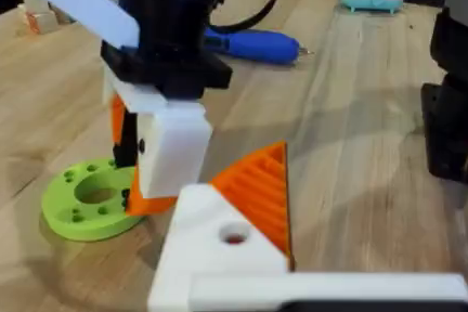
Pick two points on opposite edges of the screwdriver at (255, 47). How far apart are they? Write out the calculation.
True size ≈ 4.2 cm
Endpoints: (254, 60), (258, 31)
Size in pixels = sqrt((258 - 254)^2 + (60 - 31)^2) = 29 px
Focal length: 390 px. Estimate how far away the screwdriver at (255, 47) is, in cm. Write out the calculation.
Distance = focal length * true size / size in pixels = 390 * 4.2 / 29 = 56.5 cm
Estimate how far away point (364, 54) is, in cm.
66.1
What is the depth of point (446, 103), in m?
0.461
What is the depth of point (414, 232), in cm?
36.5
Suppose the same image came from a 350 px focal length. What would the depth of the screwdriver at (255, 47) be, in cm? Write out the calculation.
Distance = focal length * true size / size in pixels = 350 * 4.2 / 29 = 50.7 cm
